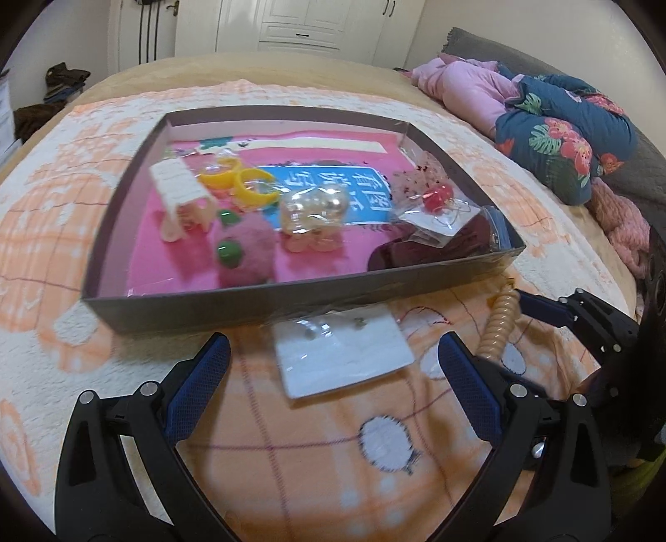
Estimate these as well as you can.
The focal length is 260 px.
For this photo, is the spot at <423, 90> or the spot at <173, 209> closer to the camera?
spot at <173, 209>
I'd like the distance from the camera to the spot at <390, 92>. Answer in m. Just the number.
0.645
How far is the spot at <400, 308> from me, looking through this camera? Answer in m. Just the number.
0.152
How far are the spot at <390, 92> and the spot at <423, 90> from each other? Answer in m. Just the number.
0.441
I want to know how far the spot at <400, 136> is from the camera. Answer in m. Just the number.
0.302
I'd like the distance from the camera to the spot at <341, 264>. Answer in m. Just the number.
0.164
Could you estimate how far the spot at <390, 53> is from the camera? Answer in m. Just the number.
1.969
